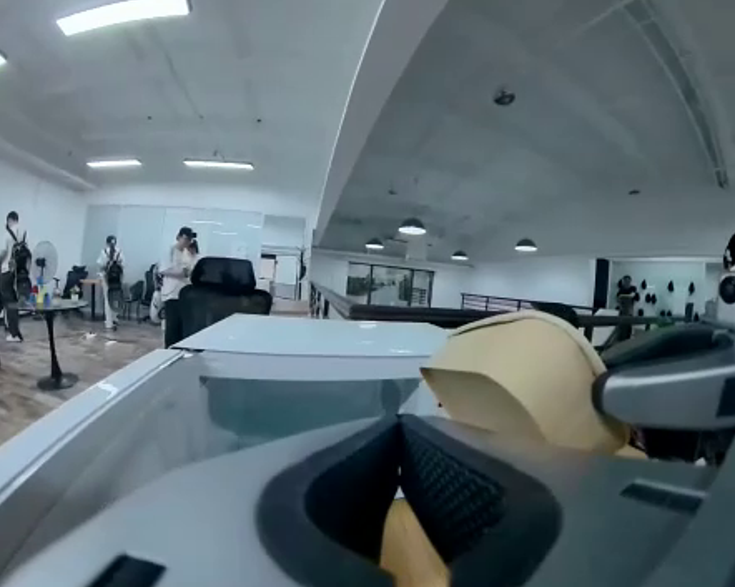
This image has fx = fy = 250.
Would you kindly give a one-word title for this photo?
Workspace
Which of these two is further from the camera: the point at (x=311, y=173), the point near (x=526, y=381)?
the point at (x=311, y=173)
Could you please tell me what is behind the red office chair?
The chair is black, not red; a person stands behind it.
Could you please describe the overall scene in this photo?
This is a wide-angle view of a bright, open indoor space with white walls, ceiling lights and several people in the background. A tan object and a white surface sit in the middle of the view, with parts of a grey and black device close to the camera. On the left, a small round table stands on a wood-look floor, near a dark office chair.
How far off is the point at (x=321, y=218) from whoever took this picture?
4.10 metres
